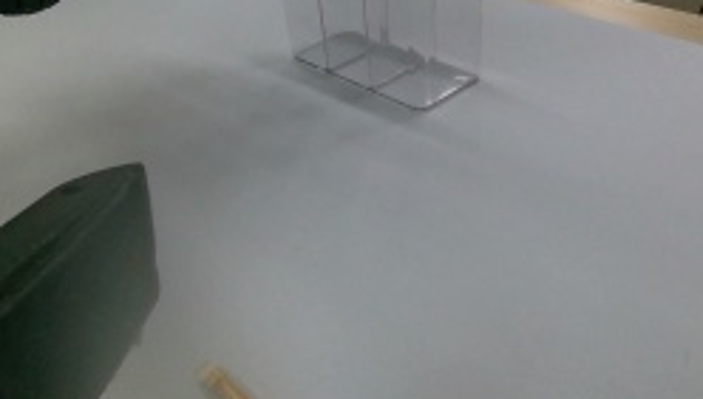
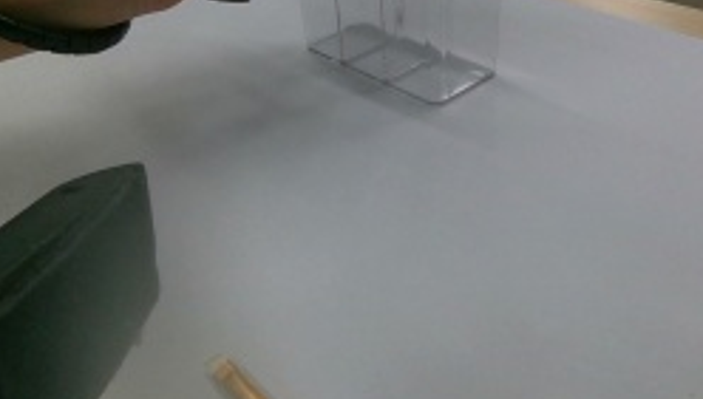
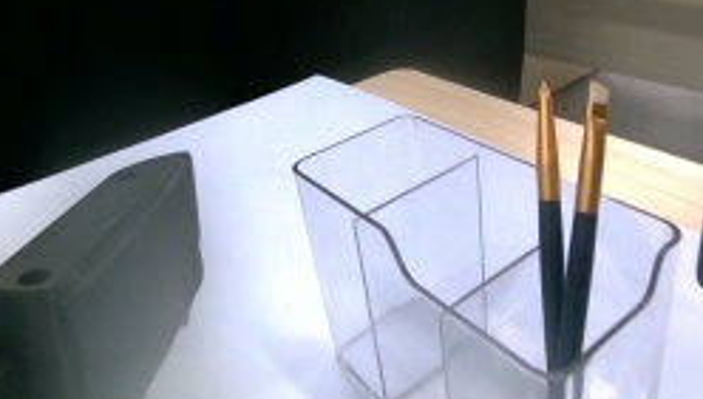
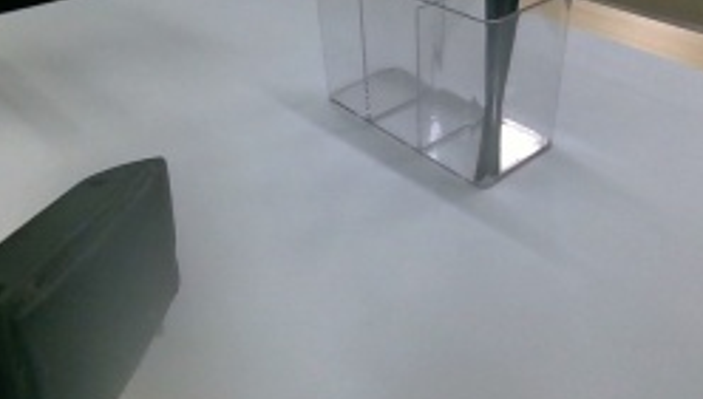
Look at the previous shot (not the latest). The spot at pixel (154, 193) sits 8.5 cm from the camera.
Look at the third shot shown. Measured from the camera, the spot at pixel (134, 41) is 124.3 cm away.
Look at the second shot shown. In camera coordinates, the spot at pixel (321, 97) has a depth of 37.4 cm.
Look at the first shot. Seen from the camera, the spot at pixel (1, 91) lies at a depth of 43.2 cm.
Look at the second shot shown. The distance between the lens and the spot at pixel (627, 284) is 23.8 cm.
